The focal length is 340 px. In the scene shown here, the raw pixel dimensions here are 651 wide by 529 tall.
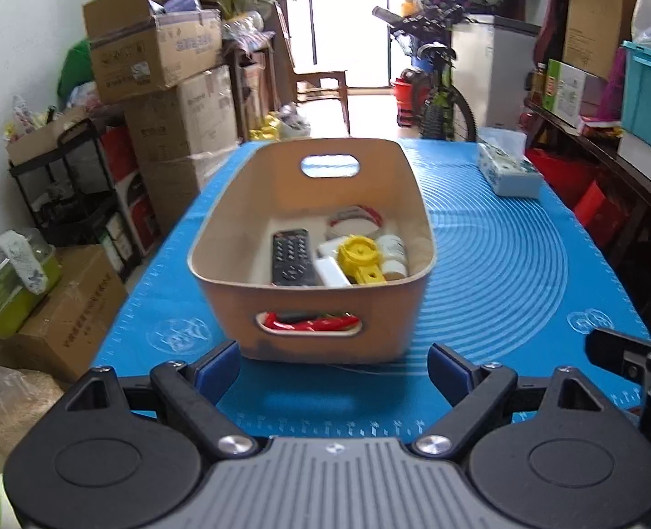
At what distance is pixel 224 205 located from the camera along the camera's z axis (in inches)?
13.46

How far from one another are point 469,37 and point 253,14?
46.09 inches

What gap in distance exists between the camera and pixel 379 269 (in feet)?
1.176

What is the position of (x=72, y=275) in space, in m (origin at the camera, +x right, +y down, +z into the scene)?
(-0.752, 0.033, 0.796)

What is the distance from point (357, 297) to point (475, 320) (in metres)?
0.176

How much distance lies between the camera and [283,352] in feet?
0.957

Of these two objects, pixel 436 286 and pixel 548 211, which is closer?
pixel 436 286

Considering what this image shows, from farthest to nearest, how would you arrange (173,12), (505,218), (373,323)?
(173,12)
(505,218)
(373,323)

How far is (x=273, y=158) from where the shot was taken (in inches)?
17.99

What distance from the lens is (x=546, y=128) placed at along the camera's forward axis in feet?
3.693

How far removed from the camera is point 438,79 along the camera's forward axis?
998mm

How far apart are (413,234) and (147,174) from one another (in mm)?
1084

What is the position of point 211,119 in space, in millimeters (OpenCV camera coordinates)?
(-416, -524, 1099)

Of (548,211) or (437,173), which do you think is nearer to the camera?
(548,211)

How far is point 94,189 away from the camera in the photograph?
3.260 feet

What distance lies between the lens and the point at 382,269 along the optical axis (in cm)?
35.6

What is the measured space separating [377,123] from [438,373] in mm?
2432

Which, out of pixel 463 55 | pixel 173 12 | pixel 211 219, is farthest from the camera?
pixel 463 55

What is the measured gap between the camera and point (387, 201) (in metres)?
0.471

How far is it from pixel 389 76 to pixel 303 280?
3.234 m

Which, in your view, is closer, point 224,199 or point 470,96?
point 224,199

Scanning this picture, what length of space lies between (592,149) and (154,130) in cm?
140.9

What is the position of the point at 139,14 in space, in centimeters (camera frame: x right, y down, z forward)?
(-52.1, -68.5, 63.3)
